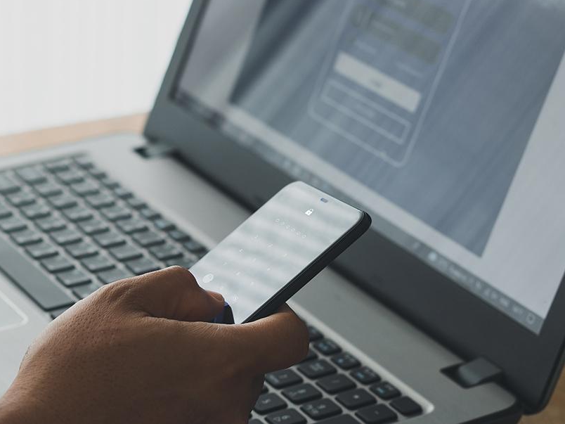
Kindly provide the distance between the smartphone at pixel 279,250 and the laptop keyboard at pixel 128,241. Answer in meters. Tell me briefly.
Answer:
They're about 0.194m apart.
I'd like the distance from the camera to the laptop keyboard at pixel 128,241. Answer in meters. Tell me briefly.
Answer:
0.895m or so.
